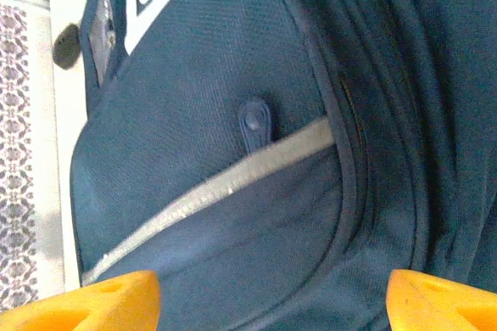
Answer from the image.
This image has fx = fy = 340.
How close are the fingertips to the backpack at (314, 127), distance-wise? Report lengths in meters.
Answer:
0.057 meters
